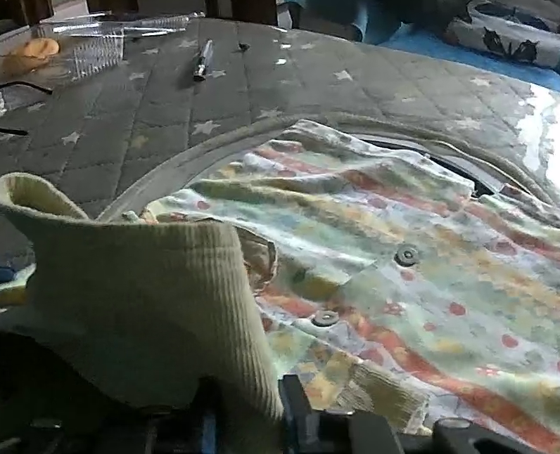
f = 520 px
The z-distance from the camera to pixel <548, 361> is twenty-three centimetres.
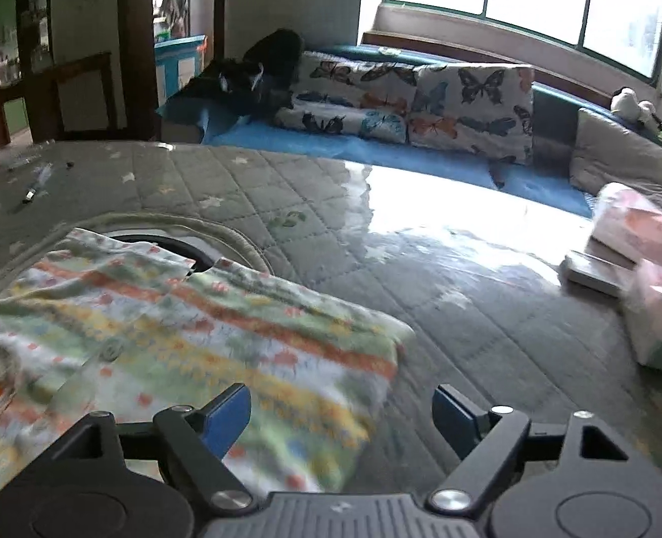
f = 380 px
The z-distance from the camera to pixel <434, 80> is one hundred fifty centimetres.
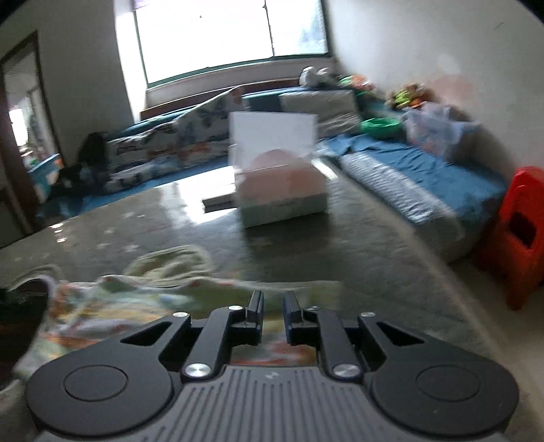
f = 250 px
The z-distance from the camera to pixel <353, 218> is thirty-one centimetres.
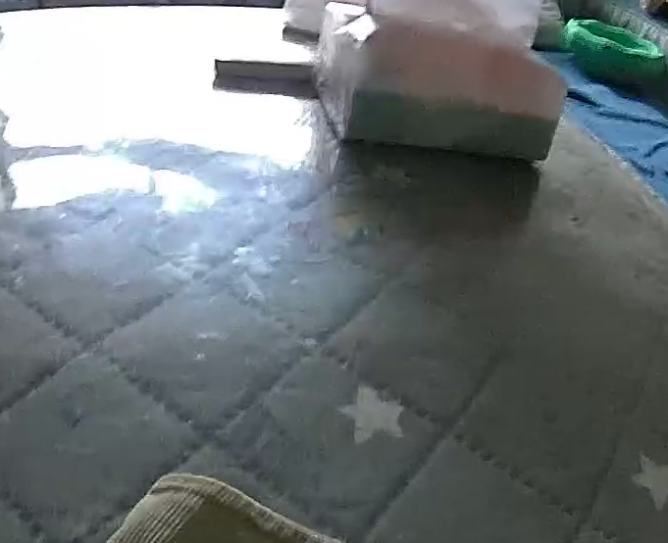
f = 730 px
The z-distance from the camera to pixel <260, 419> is twenty-one centimetres.
